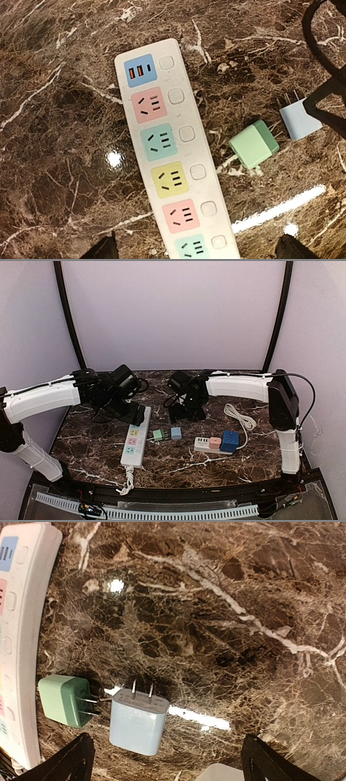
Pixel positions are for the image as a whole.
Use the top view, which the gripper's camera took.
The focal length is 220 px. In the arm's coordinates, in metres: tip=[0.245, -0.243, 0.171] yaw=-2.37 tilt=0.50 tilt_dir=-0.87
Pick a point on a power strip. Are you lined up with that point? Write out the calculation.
Power strip: at (172, 179)
Spot straight below the gripper: (195, 197)
Error right in the picture: about -0.023 m
Error up in the picture: about 0.019 m
Picture right, in the arm's axes = (cos(yaw), sin(yaw)) = (cos(-2.37), sin(-2.37)) = (-0.717, -0.697)
Picture up, in the arm's axes = (-sin(yaw), cos(yaw)) = (0.697, -0.717)
Move = error right * picture right + error up * picture up = -0.023 * (-0.717, -0.697) + 0.019 * (0.697, -0.717) = (0.030, 0.002) m
Target = tip + move = (0.245, -0.243) + (0.030, 0.002) = (0.275, -0.241) m
Length of the move = sqrt(0.030^2 + 0.002^2) = 0.030 m
Lined up (within 0.02 m)? 0.030 >= 0.02, so no
